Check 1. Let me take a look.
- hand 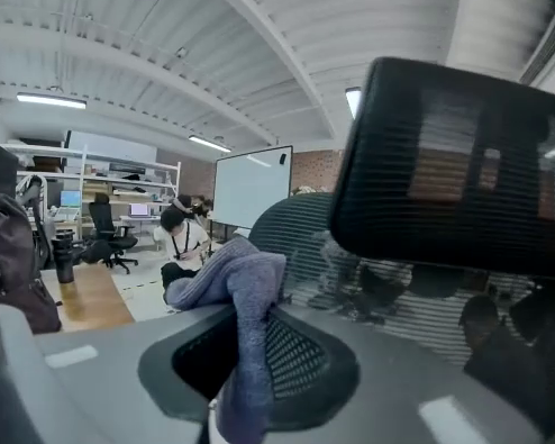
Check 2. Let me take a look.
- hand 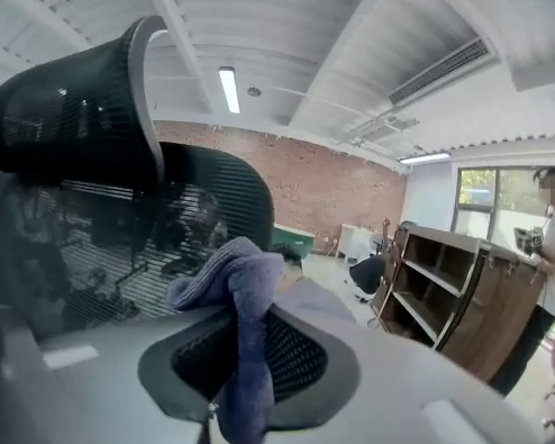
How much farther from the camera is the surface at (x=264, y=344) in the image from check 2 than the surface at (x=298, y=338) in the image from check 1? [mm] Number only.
20
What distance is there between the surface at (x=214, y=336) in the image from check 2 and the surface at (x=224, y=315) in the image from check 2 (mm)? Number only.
14
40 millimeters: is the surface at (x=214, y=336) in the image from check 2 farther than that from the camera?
yes
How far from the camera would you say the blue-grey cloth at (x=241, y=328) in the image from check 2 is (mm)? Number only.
87
